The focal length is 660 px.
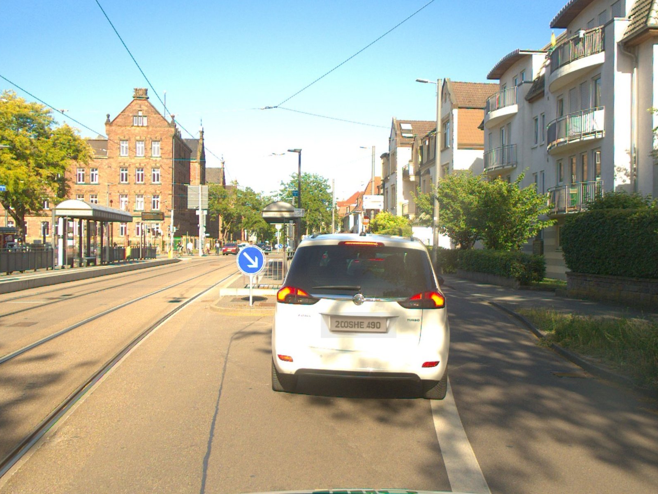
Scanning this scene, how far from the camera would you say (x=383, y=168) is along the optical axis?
76.2 meters

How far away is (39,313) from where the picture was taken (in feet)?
47.9

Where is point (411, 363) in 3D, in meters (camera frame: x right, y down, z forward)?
(0.76, 1.03, 6.14)

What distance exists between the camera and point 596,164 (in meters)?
26.8

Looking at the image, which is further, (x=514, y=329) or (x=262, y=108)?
(x=262, y=108)

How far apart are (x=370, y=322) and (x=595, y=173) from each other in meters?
23.2

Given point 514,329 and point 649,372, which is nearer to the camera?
point 649,372

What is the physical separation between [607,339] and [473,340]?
2177 mm

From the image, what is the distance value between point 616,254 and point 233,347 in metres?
10.8

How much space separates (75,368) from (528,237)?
2382 centimetres

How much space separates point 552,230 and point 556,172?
2550mm

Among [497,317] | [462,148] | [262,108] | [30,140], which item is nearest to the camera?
[497,317]

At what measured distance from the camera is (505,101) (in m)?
40.2

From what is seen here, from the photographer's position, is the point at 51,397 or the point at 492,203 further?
the point at 492,203

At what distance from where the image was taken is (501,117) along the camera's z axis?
3660 centimetres

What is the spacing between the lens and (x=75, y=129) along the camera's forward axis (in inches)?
2197

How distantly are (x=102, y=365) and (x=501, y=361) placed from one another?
5.34 metres

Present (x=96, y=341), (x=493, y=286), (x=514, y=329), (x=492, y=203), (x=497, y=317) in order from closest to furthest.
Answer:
(x=96, y=341) < (x=514, y=329) < (x=497, y=317) < (x=493, y=286) < (x=492, y=203)

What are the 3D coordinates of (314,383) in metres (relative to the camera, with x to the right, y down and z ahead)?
(-0.14, 1.23, 6.26)

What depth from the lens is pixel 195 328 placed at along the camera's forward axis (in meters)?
12.2

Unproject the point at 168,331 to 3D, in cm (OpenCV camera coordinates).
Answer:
(-282, 141, 1169)

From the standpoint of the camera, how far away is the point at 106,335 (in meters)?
11.2

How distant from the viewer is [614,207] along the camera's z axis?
57.3 feet
